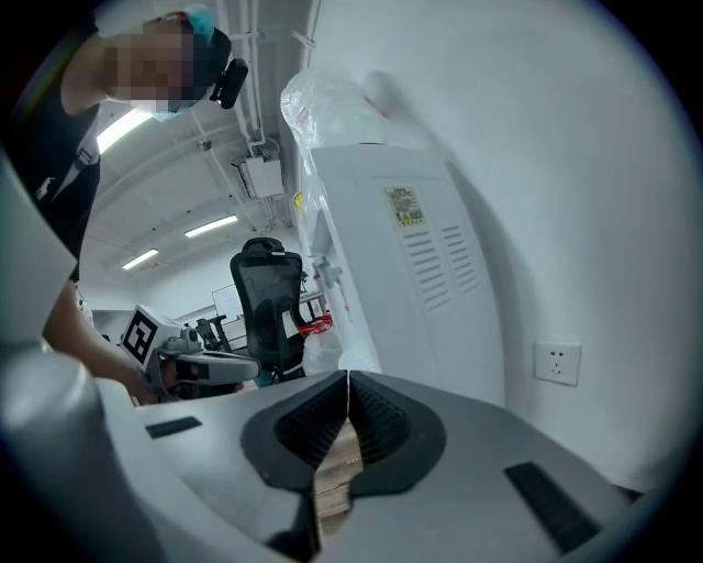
> Depth estimate for the spot at (343, 385), please.
Estimated at 0.100 meters.
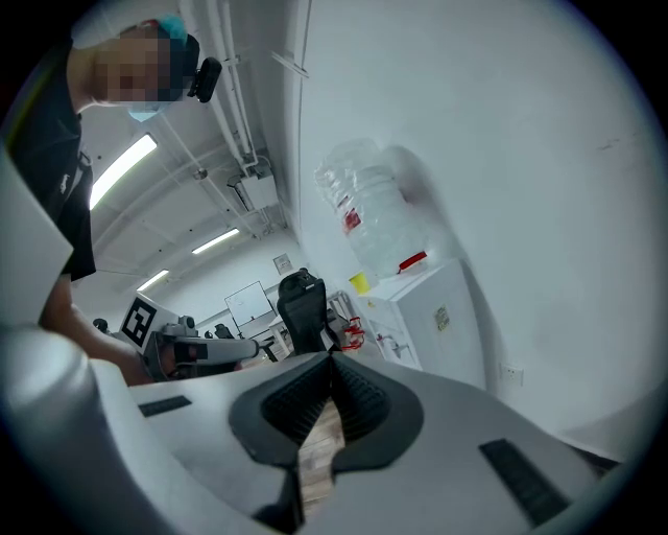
> Depth estimate for the spot at (305, 331), please.
Estimated at 1.089 meters.
